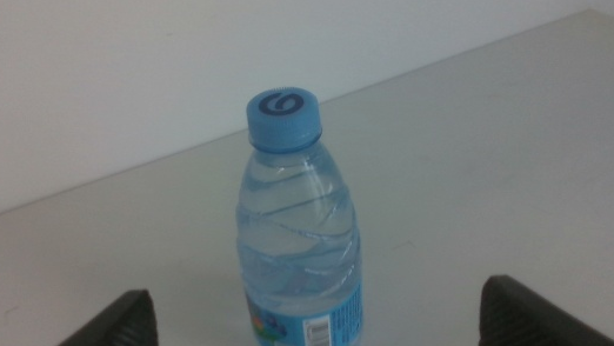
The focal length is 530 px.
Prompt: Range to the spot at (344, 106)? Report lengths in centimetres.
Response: 55.2 centimetres

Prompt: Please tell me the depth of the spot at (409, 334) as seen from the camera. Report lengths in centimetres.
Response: 32.4 centimetres

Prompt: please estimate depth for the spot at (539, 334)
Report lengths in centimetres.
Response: 9.1 centimetres

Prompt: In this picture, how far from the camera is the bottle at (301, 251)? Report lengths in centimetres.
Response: 26.1 centimetres

